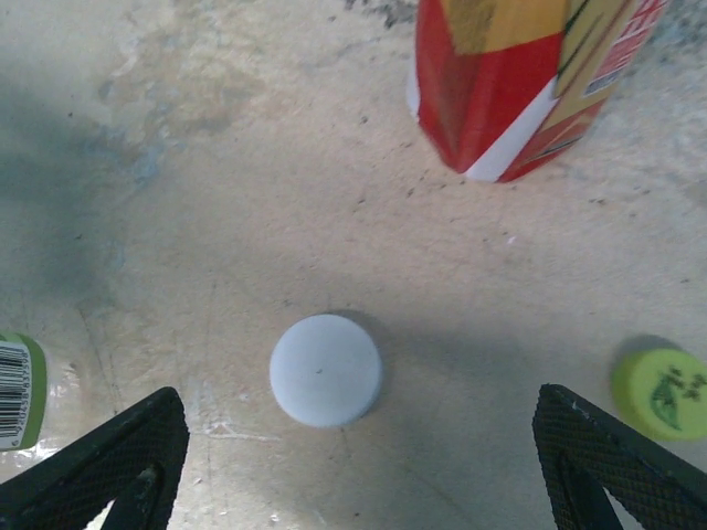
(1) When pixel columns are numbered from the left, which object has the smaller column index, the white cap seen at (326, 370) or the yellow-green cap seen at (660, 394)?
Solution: the white cap
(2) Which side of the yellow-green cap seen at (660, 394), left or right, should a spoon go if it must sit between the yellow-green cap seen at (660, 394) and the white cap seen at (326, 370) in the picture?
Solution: left
